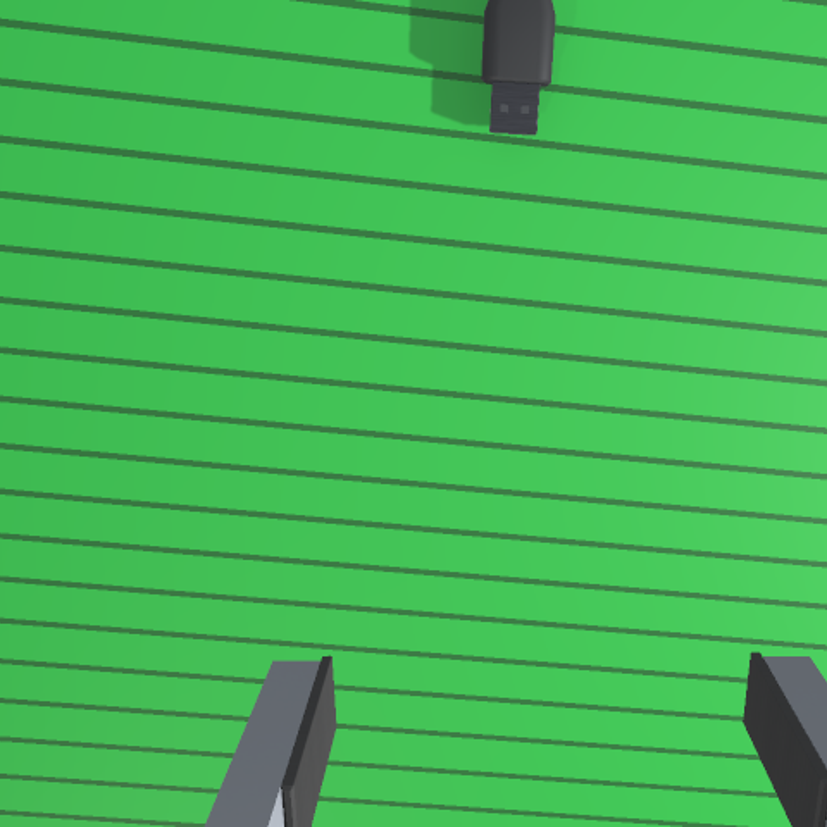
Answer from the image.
pointing at the plug at (517, 61): required horizontal and vertical move
(Unit: cm) Answer in JSON. Positive means right and down. -> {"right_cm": 0.0, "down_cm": -10.5}
Distance between end-effector fingertips and point (617, 24)? (Unit: cm) Answer in JSON. -> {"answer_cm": 16.3}
How far forward until the jaws are level with the plug at (517, 61)? (Unit: cm) Answer in JSON. -> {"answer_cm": 10.2}
